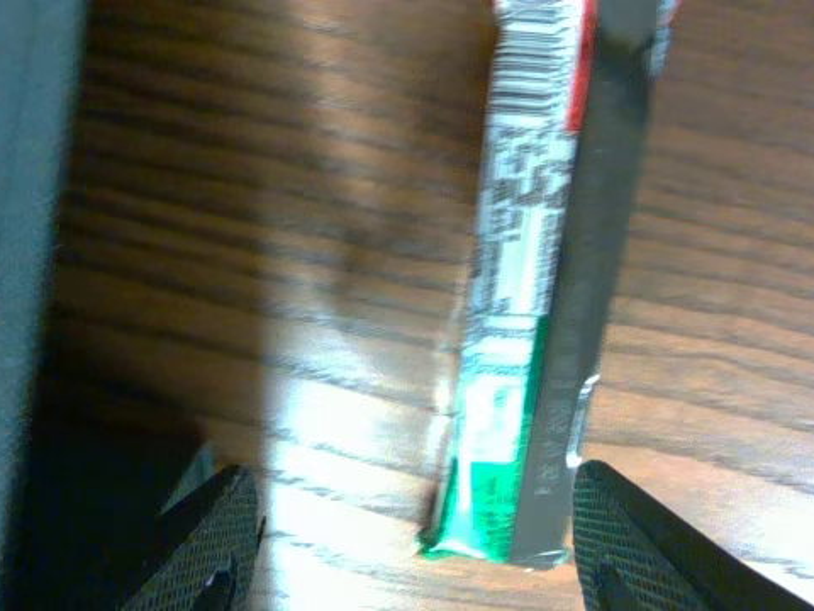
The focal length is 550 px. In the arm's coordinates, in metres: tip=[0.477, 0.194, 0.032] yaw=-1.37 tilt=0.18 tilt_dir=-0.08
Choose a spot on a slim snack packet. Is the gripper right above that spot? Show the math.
Slim snack packet: at (579, 51)
Spot straight below the gripper: (399, 406)
Gap right in the image ≈ 0.030 m
Gap up in the image ≈ 0.076 m
Image right, in the arm's axes = (cos(yaw), sin(yaw)) = (cos(-1.37), sin(-1.37)) = (0.199, -0.980)
Image up, in the arm's axes = (-sin(yaw), cos(yaw)) = (0.980, 0.199)
Move = gap right × image right + gap up × image up = 0.030 × (0.199, -0.980) + 0.076 × (0.980, 0.199) = (0.080, -0.014) m
Target = tip + move = (0.477, 0.194) + (0.080, -0.014) = (0.557, 0.180) m
Distance to move = √(0.080² + (-0.014)²) = 0.081 m
Lined up (within 0.02 m)? 0.081 ≥ 0.02, so no
